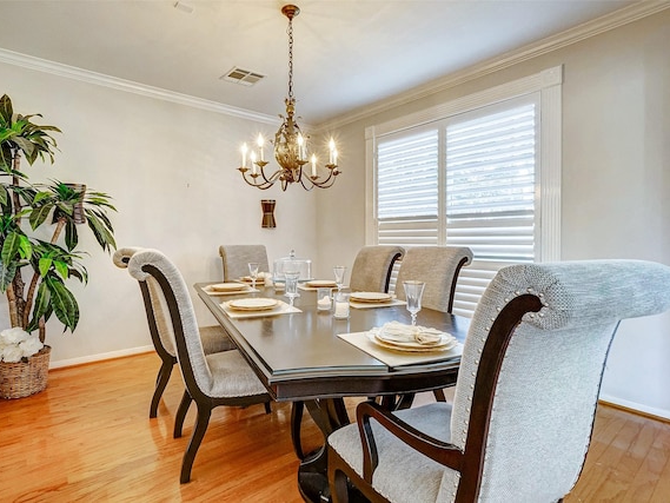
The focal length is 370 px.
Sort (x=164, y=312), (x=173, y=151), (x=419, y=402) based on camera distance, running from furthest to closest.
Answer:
1. (x=173, y=151)
2. (x=419, y=402)
3. (x=164, y=312)

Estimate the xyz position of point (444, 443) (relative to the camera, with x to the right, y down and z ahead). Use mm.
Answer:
(247, 434, 850)

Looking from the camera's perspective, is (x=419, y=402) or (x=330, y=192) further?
(x=330, y=192)

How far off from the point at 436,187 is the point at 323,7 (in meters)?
1.84

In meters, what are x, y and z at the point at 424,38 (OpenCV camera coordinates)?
(0.64, -1.53, 2.70)

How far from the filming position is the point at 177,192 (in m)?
3.73

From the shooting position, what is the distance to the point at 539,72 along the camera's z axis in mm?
2826

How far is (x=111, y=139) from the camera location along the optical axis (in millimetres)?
3329

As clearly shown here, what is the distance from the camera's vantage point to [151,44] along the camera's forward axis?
2717mm

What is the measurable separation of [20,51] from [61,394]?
2.62 metres

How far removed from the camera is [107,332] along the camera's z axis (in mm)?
3340

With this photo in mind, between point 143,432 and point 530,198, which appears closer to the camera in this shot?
point 143,432

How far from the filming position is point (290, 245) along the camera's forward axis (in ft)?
15.3

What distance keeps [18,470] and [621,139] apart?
3.88 meters

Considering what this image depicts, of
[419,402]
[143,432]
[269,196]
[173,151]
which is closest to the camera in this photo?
[143,432]

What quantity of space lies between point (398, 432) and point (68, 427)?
2.21 m

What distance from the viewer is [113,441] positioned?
2020mm

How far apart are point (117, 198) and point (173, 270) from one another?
92.5 inches

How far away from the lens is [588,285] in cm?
69

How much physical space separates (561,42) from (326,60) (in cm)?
171

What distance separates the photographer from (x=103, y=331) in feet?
10.9

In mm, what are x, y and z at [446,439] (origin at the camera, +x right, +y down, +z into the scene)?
(339, 573, 1143)
